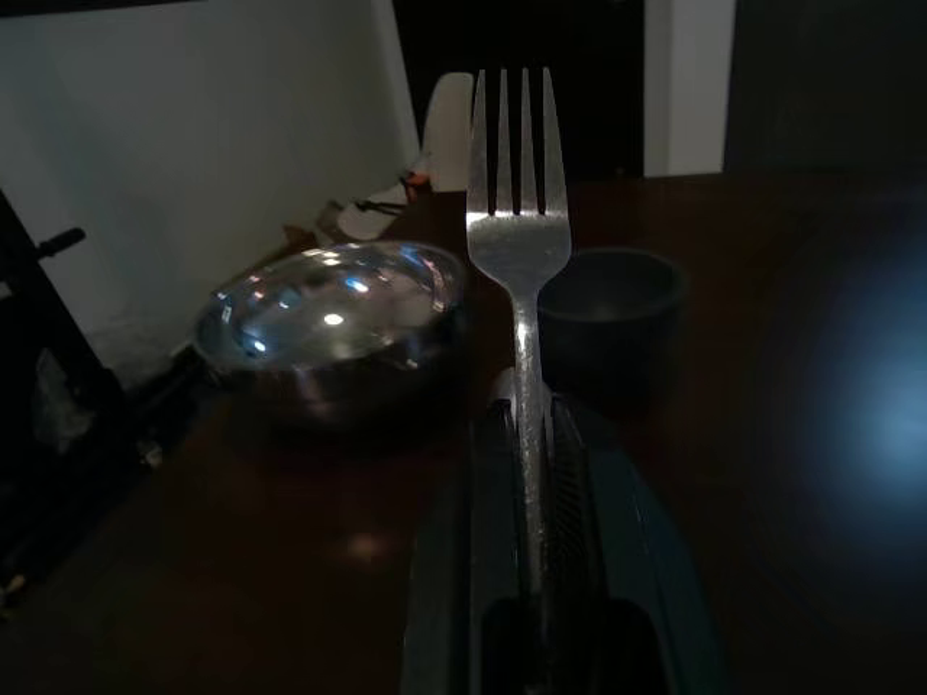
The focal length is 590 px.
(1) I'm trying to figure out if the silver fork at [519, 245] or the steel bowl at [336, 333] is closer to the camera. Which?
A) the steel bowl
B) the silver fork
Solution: B
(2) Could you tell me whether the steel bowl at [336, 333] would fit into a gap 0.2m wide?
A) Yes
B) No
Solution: A
